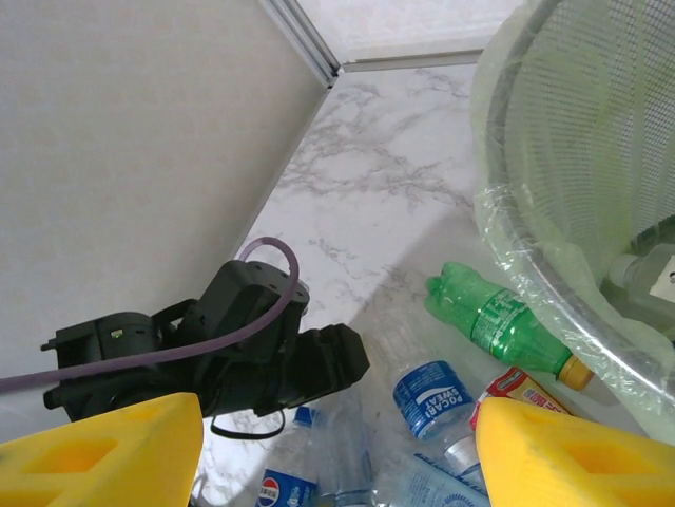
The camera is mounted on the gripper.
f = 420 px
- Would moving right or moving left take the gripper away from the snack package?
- Left
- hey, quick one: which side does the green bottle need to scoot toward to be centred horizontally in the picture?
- Left
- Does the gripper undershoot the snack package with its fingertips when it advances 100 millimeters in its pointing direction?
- Yes
